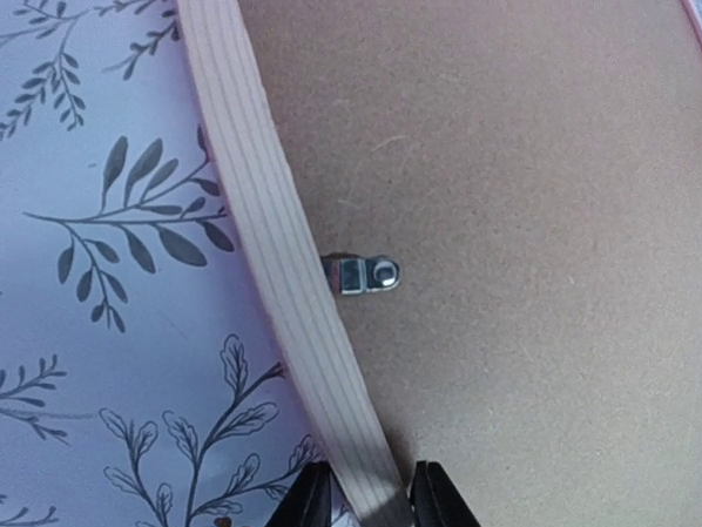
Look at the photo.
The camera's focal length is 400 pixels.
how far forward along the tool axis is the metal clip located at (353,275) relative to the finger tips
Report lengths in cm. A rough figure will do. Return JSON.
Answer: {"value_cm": 2}
